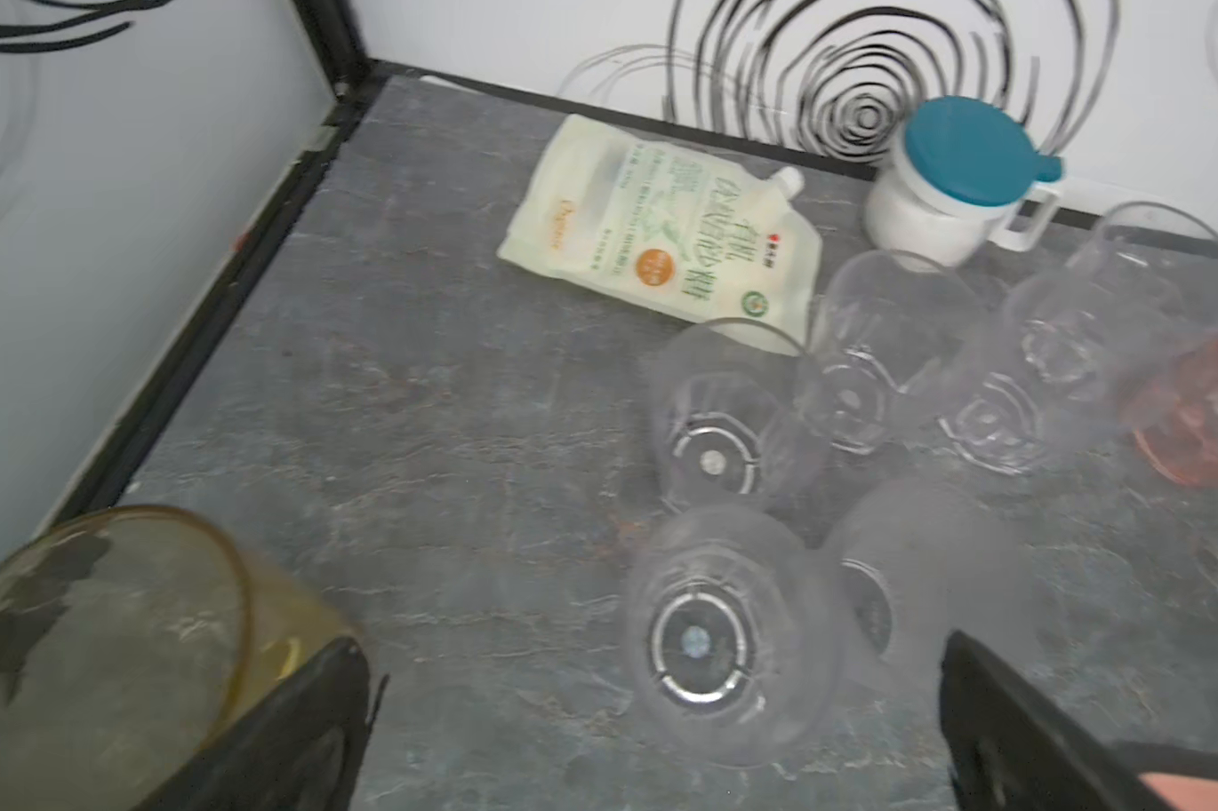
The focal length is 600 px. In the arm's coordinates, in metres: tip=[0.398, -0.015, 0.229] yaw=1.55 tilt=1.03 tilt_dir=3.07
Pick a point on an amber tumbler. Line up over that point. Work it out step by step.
Amber tumbler: pixel (76, 669)
Spot straight below the gripper: (610, 708)
Error right in the picture ≈ -0.151 m
Error up in the picture ≈ 0.008 m
Picture right, in the arm's axes = (cos(yaw), sin(yaw)) = (cos(1.55), sin(1.55)) = (0.021, 1.000)
Picture up, in the arm's axes = (-sin(yaw), cos(yaw)) = (-1.000, 0.021)
Move = error right × picture right + error up × picture up = -0.151 × (0.021, 1.000) + 0.008 × (-1.000, 0.021) = (-0.011, -0.151) m
Target = tip + move = (0.398, -0.015) + (-0.011, -0.151) = (0.387, -0.166) m
Length of the move = √((-0.011)² + (-0.151)²) = 0.151 m
Lined up before moving (within 0.02 m)? 0.151 ≥ 0.02, so no
